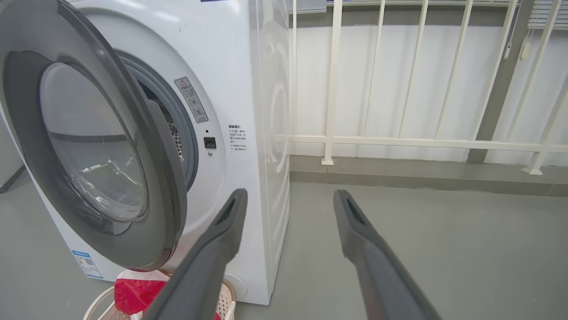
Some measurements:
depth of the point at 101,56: 24.0 cm
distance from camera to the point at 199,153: 44.9 cm
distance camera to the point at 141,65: 39.1 cm
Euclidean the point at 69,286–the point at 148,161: 76.7 cm
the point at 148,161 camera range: 28.0 cm
